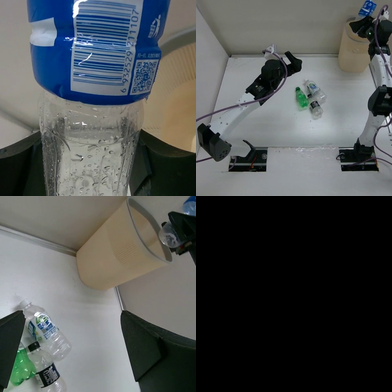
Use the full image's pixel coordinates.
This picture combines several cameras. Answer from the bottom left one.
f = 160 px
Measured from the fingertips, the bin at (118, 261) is 44.7 centimeters away.
